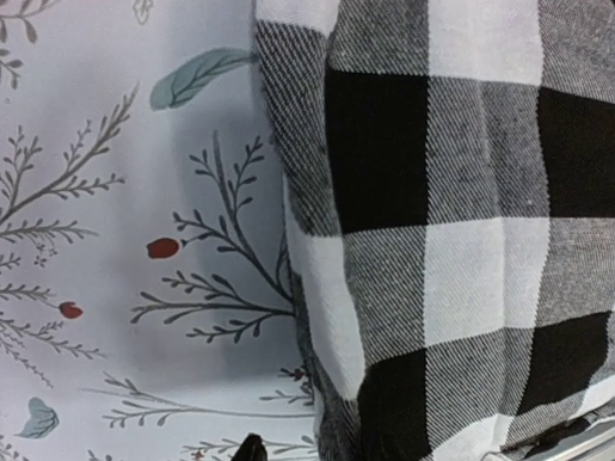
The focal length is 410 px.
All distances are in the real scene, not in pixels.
Q: Next, the distance between pixel (x=541, y=344) and pixel (x=516, y=124).
A: 74 mm
Q: Let me know the depth of pixel (x=541, y=344).
A: 119 mm
Q: Tell me how far into the scene pixel (x=75, y=332) sits, measured from the camera.
A: 107 mm
